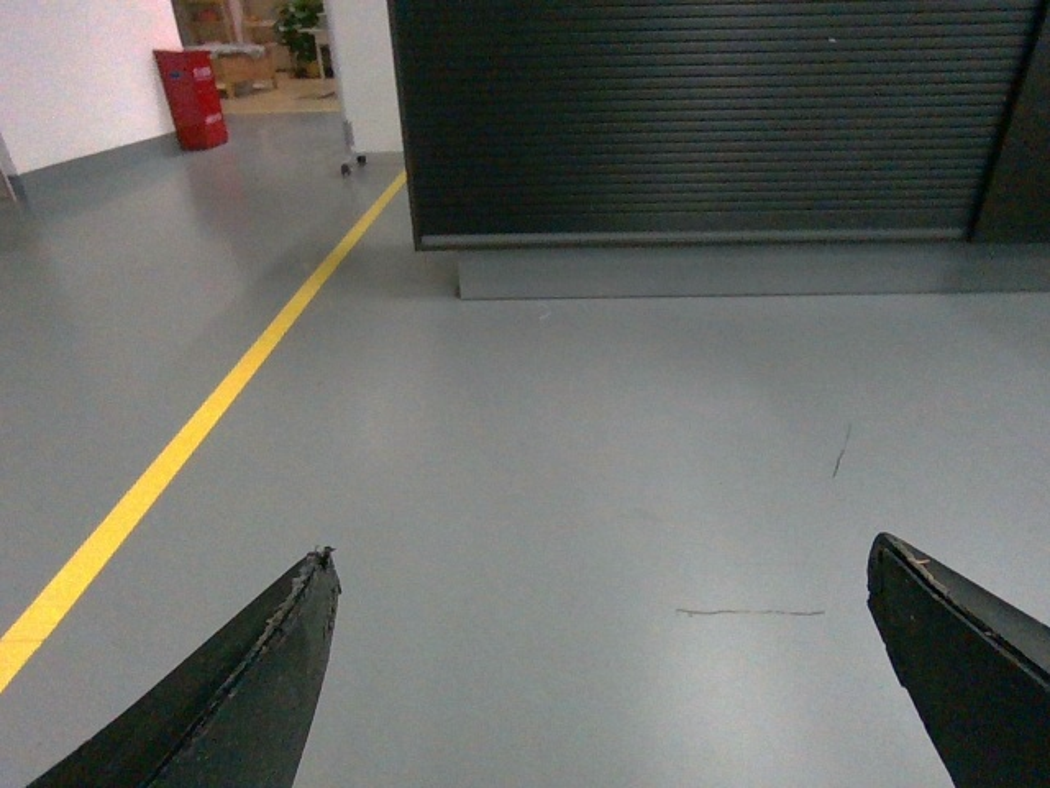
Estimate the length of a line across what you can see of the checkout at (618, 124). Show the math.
True size ≈ 137.3 cm
Endpoints: (402, 124), (1004, 124)
Size in the image = 1004 − 402 = 602 px
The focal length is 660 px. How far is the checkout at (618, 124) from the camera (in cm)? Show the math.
Distance = focal length × true size ÷ size in the image = 660 × 137.3 ÷ 602 = 150.5 cm
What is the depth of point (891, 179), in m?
1.545
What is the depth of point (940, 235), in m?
1.604
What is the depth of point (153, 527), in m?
0.987
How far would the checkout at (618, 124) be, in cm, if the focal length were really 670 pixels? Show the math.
Distance = focal length × true size ÷ size in the image = 670 × 137.3 ÷ 602 = 152.8 cm
